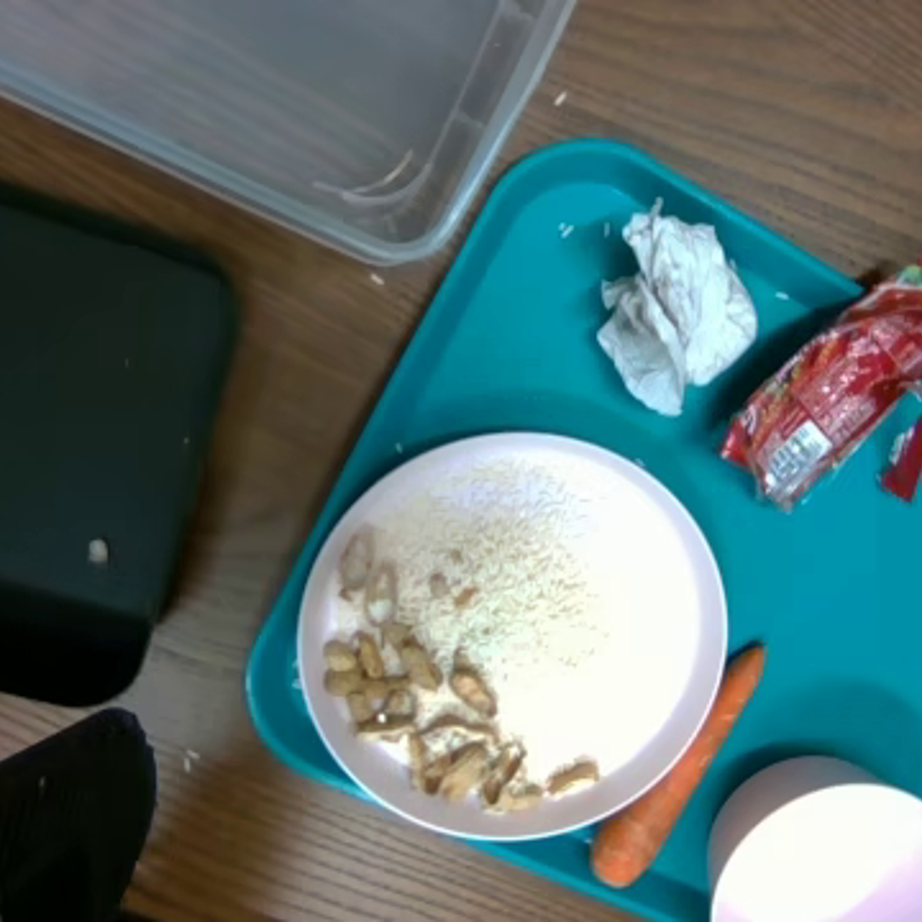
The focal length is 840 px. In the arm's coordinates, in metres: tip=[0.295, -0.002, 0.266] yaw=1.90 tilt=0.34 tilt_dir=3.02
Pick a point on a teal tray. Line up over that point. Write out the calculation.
Teal tray: pixel (902, 600)
Spot straight below the gripper: (454, 449)
Error right in the image ≈ 0.216 m
Error up in the image ≈ -0.077 m
Image right, in the arm's axes = (cos(yaw), sin(yaw)) = (cos(1.90), sin(1.90)) = (-0.323, 0.946)
Image up, in the arm's axes = (-sin(yaw), cos(yaw)) = (-0.946, -0.323)
Move = error right × image right + error up × image up = 0.216 × (-0.323, 0.946) + (-0.077) × (-0.946, -0.323) = (0.003, 0.229) m
Target = tip + move = (0.295, -0.002) + (0.003, 0.229) = (0.298, 0.227) m
Length of the move = √(0.003² + 0.229²) = 0.229 m
Lined up before moving (within 0.02 m)? 0.229 ≥ 0.02, so no
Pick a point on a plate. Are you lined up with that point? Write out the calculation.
Plate: pixel (608, 513)
Spot straight below the gripper: (454, 449)
Error right in the image ≈ 0.067 m
Error up in the image ≈ -0.030 m
Image right, in the arm's axes = (cos(yaw), sin(yaw)) = (cos(1.90), sin(1.90)) = (-0.323, 0.946)
Image up, in the arm's axes = (-sin(yaw), cos(yaw)) = (-0.946, -0.323)
Move = error right × image right + error up × image up = 0.067 × (-0.323, 0.946) + (-0.030) × (-0.946, -0.323) = (0.007, 0.073) m
Target = tip + move = (0.295, -0.002) + (0.007, 0.073) = (0.302, 0.071) m
Length of the move = √(0.007² + 0.073²) = 0.073 m
Lined up (within 0.02 m)? 0.073 ≥ 0.02, so no
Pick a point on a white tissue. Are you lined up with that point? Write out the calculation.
White tissue: pixel (682, 329)
Spot straight below the gripper: (454, 449)
Error right in the image ≈ 0.088 m
Error up in the image ≈ 0.050 m
Image right, in the arm's axes = (cos(yaw), sin(yaw)) = (cos(1.90), sin(1.90)) = (-0.323, 0.946)
Image up, in the arm's axes = (-sin(yaw), cos(yaw)) = (-0.946, -0.323)
Move = error right × image right + error up × image up = 0.088 × (-0.323, 0.946) + 0.050 × (-0.946, -0.323) = (-0.076, 0.067) m
Target = tip + move = (0.295, -0.002) + (-0.076, 0.067) = (0.219, 0.065) m
Length of the move = √((-0.076)² + 0.067²) = 0.101 m
Lined up (within 0.02 m)? 0.101 ≥ 0.02, so no
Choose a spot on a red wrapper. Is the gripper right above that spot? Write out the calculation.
Red wrapper: pixel (902, 336)
Spot straight below the gripper: (454, 449)
Error right in the image ≈ 0.189 m
Error up in the image ≈ 0.049 m
Image right, in the arm's axes = (cos(yaw), sin(yaw)) = (cos(1.90), sin(1.90)) = (-0.323, 0.946)
Image up, in the arm's axes = (-sin(yaw), cos(yaw)) = (-0.946, -0.323)
Move = error right × image right + error up × image up = 0.189 × (-0.323, 0.946) + 0.049 × (-0.946, -0.323) = (-0.107, 0.163) m
Target = tip + move = (0.295, -0.002) + (-0.107, 0.163) = (0.188, 0.161) m
Length of the move = √((-0.107)² + 0.163²) = 0.195 m
Lined up (within 0.02 m)? 0.195 ≥ 0.02, so no
